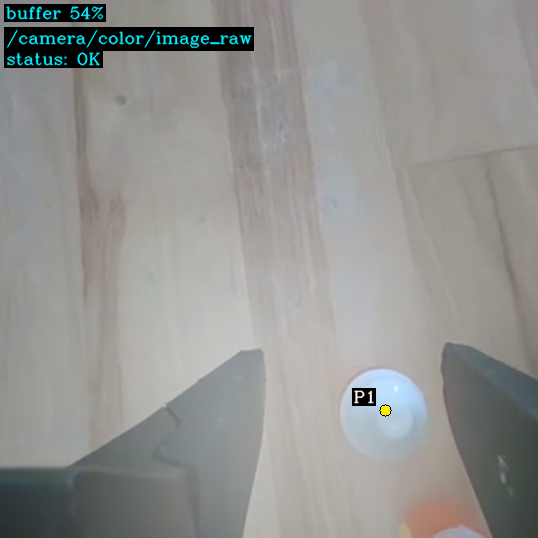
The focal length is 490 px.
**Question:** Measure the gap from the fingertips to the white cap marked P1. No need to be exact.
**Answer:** 2 cm

